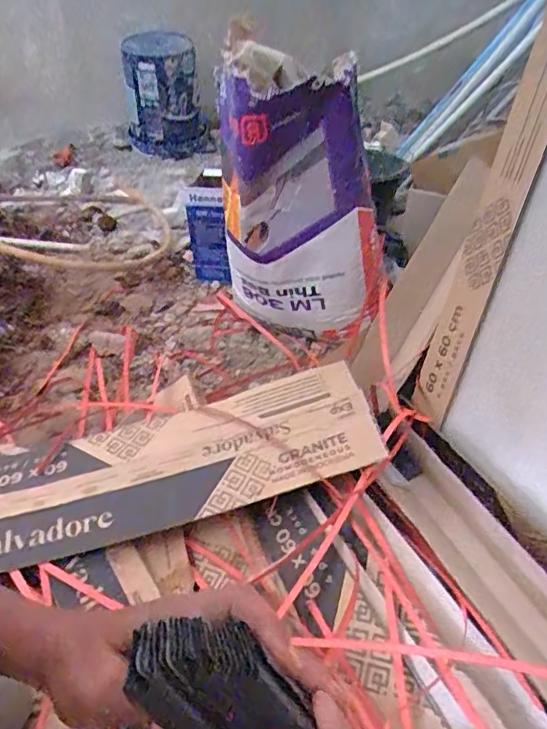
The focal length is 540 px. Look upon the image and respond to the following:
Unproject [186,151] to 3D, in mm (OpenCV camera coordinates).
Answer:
(-294, -719, 1814)

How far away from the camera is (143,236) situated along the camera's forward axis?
1487mm

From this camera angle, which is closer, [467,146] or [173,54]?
[467,146]

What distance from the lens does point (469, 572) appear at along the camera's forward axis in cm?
61.5

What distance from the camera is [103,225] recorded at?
5.248 feet

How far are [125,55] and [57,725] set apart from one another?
6.685ft

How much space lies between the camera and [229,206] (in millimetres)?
881

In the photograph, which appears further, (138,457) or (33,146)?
(33,146)

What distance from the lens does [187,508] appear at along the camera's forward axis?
0.656 m

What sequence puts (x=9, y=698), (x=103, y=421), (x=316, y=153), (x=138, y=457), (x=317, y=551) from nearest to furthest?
(x=9, y=698) → (x=317, y=551) → (x=138, y=457) → (x=316, y=153) → (x=103, y=421)

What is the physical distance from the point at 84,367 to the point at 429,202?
2.621ft

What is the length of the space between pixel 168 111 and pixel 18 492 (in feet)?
5.141

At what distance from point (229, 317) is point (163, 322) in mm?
162

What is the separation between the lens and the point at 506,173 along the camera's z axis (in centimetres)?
64.3

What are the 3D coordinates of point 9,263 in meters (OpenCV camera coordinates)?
(-0.597, -0.229, 1.219)

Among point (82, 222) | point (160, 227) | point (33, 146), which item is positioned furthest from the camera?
point (33, 146)

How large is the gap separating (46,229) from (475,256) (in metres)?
1.395

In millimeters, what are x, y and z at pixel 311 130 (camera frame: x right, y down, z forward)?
(54, -330, 761)

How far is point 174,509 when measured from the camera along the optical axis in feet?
2.158

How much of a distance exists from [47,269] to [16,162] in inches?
36.73

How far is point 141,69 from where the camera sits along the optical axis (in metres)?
1.890

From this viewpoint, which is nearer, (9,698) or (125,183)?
(9,698)

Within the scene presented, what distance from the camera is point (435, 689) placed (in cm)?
48.4
